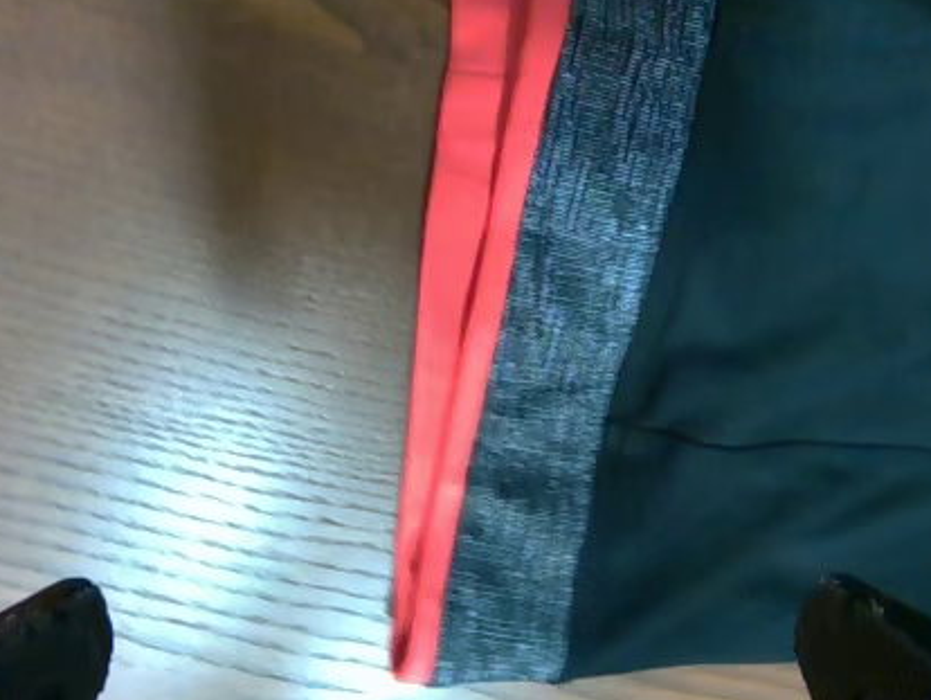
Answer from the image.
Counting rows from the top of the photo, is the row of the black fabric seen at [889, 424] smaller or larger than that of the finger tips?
Smaller.
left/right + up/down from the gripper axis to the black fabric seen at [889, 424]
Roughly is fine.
0.14 m right / 0.05 m down.
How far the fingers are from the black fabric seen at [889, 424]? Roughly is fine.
0.20 m.
